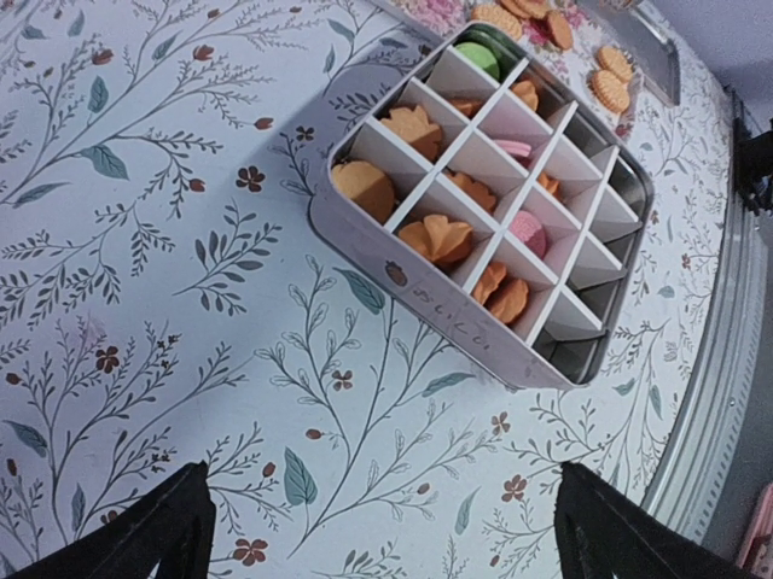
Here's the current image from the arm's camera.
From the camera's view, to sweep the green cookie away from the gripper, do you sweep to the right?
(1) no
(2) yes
2
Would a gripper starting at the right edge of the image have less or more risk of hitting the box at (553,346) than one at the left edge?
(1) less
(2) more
2
